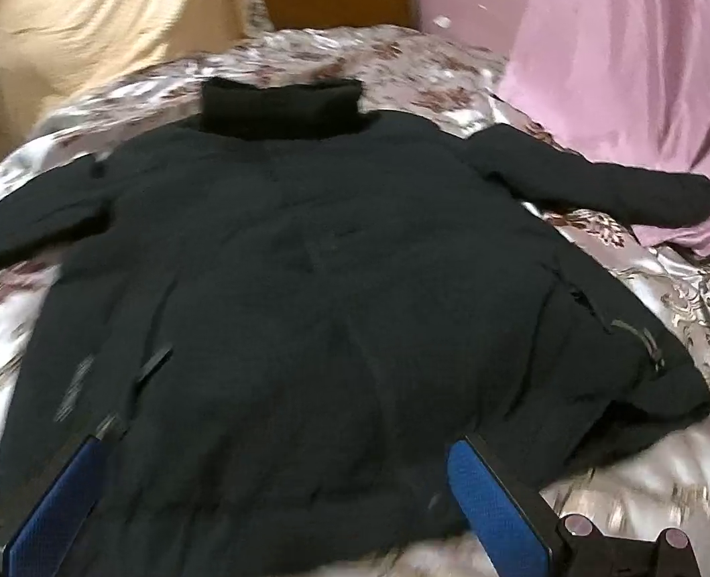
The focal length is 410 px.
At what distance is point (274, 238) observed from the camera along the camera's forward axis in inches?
15.35

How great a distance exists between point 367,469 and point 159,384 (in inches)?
5.01

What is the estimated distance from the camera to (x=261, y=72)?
1027 millimetres

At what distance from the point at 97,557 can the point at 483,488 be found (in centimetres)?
16.9

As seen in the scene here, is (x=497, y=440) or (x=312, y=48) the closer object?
(x=497, y=440)

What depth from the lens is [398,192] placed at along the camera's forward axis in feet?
1.570

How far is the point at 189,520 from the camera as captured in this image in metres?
0.161

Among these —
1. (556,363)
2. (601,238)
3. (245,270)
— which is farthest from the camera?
(601,238)

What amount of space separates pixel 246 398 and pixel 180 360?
0.054 metres

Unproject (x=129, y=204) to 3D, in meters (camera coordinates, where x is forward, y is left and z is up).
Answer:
(0.419, 0.254, 0.103)

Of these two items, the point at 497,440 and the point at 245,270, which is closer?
the point at 497,440

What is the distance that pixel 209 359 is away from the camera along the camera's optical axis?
234 mm

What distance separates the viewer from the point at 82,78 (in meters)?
0.956

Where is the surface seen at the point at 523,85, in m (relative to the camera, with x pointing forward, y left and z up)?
(0.874, -0.435, 0.497)

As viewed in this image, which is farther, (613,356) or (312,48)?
(312,48)

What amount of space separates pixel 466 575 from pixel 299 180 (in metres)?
0.446

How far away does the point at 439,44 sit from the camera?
1313 mm

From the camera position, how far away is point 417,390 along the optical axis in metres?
0.244

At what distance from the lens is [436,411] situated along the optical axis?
0.241 meters

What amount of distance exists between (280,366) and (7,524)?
187 millimetres

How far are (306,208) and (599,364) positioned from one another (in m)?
0.323

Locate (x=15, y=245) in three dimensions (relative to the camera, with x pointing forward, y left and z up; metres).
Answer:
(0.322, 0.346, 0.053)

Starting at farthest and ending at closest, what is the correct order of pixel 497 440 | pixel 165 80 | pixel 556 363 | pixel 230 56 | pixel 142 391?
pixel 230 56 → pixel 165 80 → pixel 556 363 → pixel 497 440 → pixel 142 391
